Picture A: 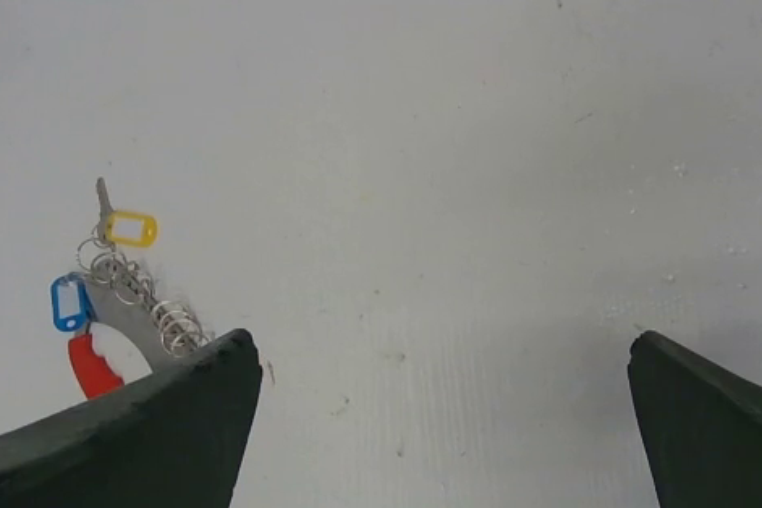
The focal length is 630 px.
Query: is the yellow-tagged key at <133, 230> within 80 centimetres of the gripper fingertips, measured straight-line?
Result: yes
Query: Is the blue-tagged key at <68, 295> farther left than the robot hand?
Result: yes
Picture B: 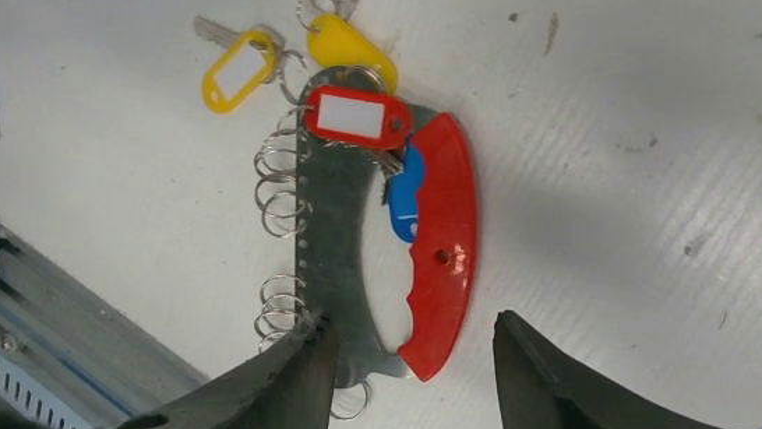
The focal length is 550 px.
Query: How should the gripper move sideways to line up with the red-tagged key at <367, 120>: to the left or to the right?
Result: left
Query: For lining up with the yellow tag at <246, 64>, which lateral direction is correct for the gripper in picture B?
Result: left
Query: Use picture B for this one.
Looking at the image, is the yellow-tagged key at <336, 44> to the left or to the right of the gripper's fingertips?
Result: left
